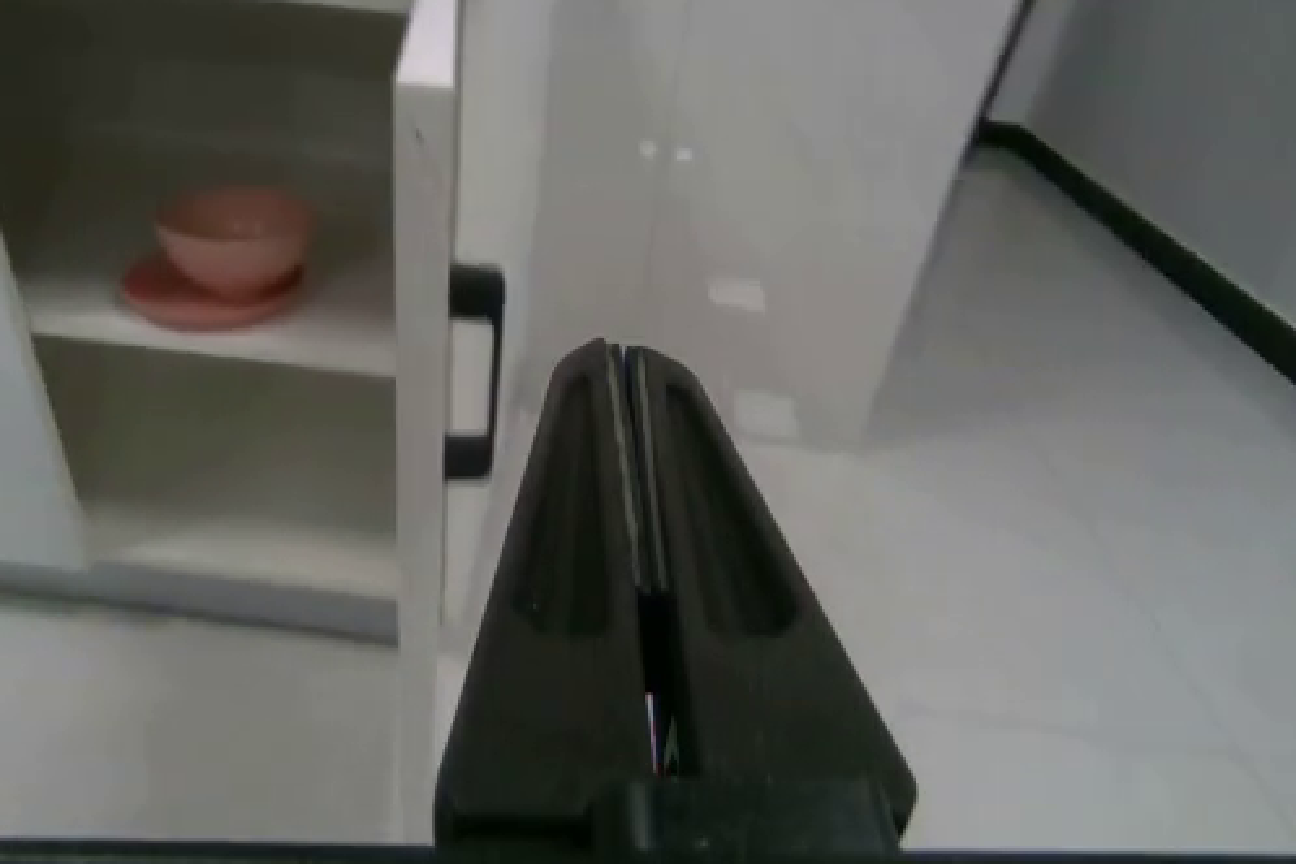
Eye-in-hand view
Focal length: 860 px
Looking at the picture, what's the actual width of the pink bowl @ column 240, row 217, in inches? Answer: 5.0
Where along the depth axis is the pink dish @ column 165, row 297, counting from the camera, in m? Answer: 0.782
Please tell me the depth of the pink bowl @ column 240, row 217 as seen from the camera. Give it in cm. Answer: 86.7
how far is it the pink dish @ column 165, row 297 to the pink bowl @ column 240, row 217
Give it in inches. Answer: 5.2
